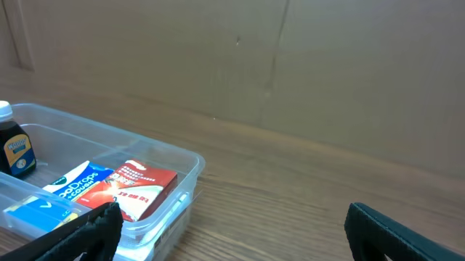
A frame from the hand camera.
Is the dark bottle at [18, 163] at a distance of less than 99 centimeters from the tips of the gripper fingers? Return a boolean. true
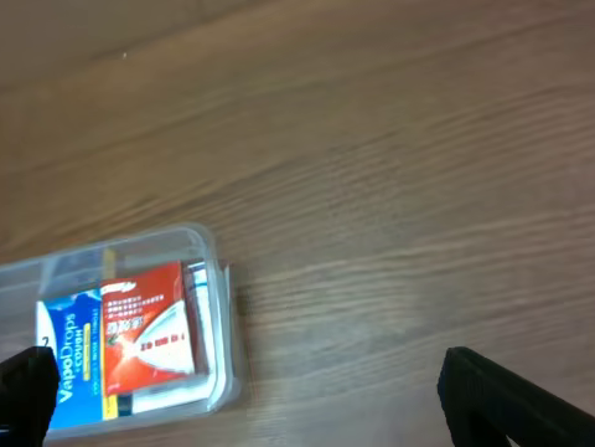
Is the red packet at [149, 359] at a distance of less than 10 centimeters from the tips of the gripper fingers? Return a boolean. false
